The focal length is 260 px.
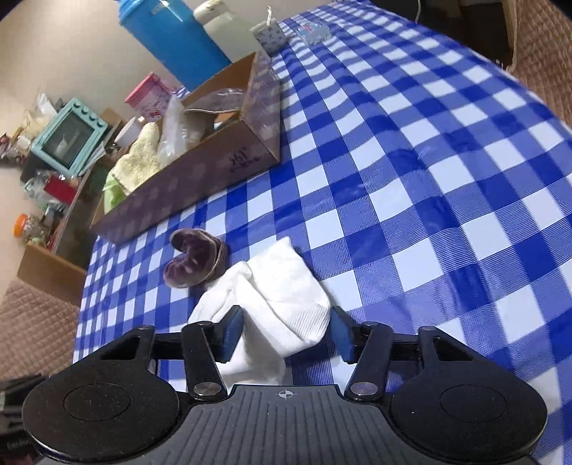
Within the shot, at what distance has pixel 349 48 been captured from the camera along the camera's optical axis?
32.5 centimetres

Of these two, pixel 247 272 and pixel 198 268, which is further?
pixel 198 268

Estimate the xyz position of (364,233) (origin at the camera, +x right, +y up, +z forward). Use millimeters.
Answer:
(57, 10, 186)

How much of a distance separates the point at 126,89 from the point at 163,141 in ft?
3.801

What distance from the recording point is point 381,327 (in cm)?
9.2

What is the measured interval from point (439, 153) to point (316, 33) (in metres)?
0.378

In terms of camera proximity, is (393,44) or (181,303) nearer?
(181,303)

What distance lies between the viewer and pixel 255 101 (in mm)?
257

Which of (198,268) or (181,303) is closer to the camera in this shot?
(198,268)

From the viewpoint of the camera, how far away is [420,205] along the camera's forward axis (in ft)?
0.560

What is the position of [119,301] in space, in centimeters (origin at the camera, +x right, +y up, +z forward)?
(-24.0, -7.9, 32.9)

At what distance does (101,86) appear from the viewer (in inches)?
37.65

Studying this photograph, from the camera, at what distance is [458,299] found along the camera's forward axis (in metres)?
0.133

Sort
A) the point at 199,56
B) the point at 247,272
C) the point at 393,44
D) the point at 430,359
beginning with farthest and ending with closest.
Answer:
the point at 199,56, the point at 393,44, the point at 247,272, the point at 430,359

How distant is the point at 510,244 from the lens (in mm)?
125

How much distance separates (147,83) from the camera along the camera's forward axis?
0.454 metres

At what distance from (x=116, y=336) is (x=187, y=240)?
8.00 inches

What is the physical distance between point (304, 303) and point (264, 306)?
2.2cm

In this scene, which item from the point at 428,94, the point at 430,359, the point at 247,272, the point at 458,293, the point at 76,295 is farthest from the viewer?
the point at 76,295

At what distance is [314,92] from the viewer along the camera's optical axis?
11.99 inches

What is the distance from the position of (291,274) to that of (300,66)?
37.1cm

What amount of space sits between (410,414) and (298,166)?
0.239 metres

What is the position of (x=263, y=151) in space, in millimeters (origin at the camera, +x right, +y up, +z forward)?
(-22, 95, 253)
